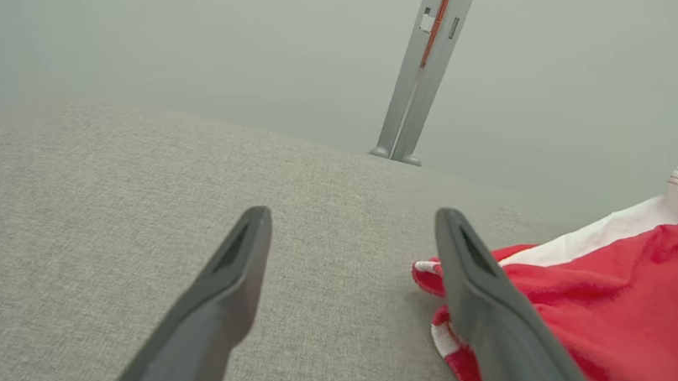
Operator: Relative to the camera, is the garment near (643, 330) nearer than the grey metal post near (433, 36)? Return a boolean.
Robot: True
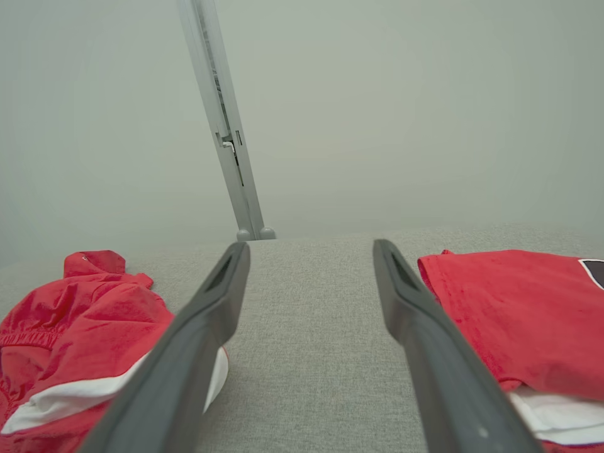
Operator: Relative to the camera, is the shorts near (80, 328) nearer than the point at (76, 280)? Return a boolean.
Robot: True
